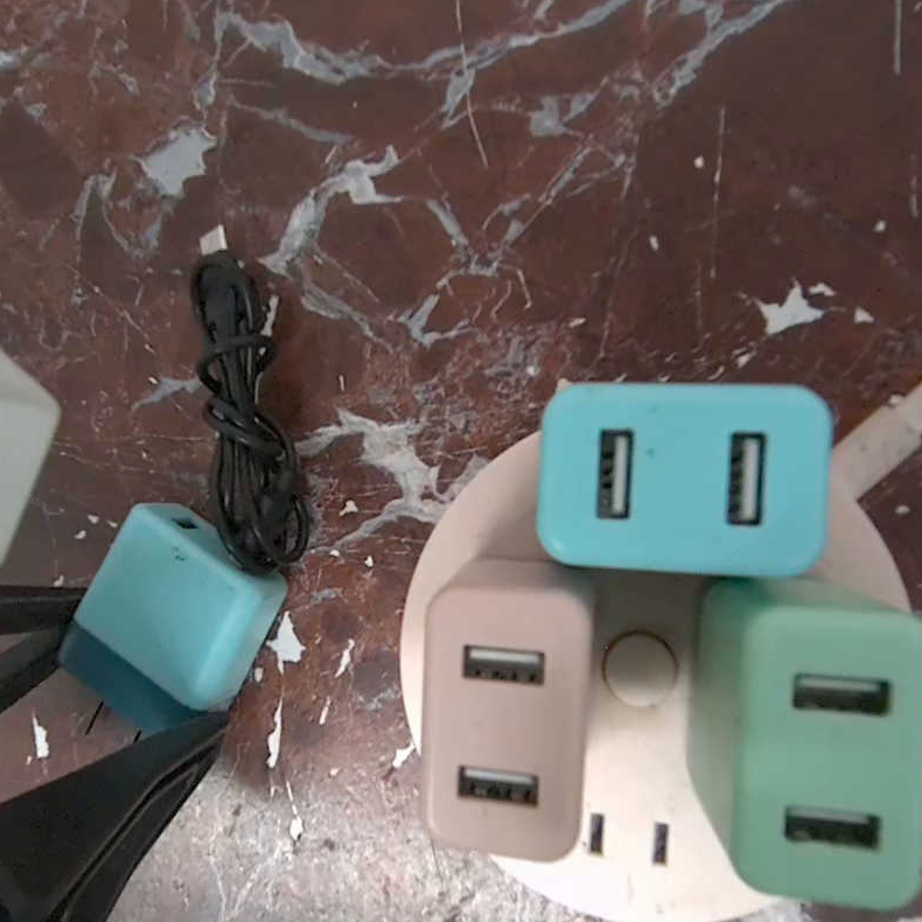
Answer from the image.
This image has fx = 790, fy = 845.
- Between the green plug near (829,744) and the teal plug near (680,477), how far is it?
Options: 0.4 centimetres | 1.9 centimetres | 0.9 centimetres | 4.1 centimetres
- 4.1 centimetres
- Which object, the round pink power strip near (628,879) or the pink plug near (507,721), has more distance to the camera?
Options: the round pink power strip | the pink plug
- the round pink power strip
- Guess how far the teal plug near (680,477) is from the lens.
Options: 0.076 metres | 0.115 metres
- 0.115 metres
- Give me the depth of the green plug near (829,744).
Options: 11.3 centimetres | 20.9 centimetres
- 11.3 centimetres
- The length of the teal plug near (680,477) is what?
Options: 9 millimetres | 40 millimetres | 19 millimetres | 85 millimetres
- 40 millimetres
